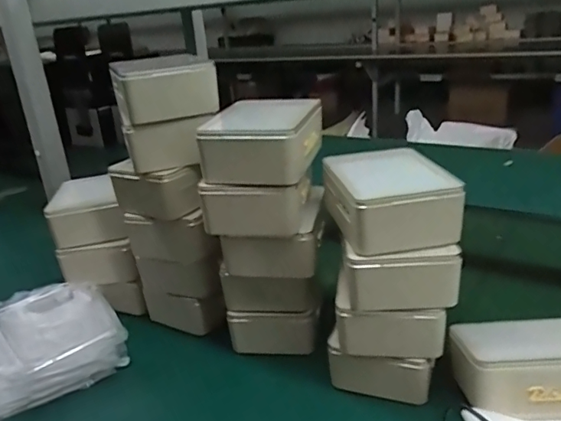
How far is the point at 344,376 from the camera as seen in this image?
53.1 centimetres

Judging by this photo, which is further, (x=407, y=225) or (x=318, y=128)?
(x=318, y=128)

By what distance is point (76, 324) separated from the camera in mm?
617

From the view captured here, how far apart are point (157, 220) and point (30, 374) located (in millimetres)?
215

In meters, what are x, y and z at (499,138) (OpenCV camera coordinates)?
(0.738, -0.244, 1.708)

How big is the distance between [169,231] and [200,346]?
0.512 feet

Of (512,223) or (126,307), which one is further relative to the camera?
(512,223)

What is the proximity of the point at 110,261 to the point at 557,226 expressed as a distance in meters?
0.72

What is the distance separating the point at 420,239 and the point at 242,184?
17.5 centimetres

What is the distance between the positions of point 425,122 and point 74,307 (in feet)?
5.49

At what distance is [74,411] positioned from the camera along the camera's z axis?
579mm

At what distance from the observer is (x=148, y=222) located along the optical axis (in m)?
0.60

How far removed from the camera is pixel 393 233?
451 millimetres

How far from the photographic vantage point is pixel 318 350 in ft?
1.94

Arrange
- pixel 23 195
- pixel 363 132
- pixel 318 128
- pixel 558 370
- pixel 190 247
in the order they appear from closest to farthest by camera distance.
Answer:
1. pixel 558 370
2. pixel 318 128
3. pixel 190 247
4. pixel 23 195
5. pixel 363 132

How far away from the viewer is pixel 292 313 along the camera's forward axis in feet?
1.91

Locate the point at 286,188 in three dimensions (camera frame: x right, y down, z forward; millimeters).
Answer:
(6, -21, 494)

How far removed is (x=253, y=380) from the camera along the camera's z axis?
0.61m

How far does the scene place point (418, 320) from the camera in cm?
47.4

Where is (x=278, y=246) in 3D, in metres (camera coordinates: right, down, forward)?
(-0.002, 0.038, 0.532)

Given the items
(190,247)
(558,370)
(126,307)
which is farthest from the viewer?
(126,307)

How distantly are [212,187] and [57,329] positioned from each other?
28.0 centimetres
